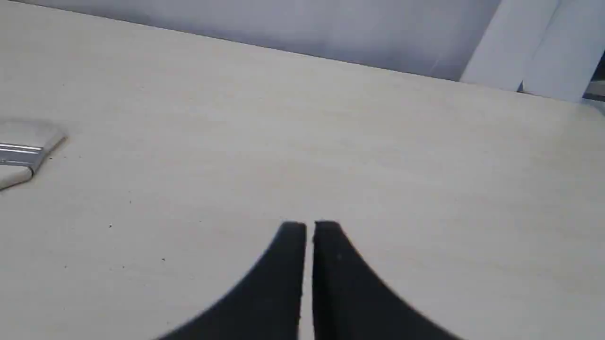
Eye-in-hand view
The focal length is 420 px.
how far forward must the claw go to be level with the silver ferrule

about 241 millimeters

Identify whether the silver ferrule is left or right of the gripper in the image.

left

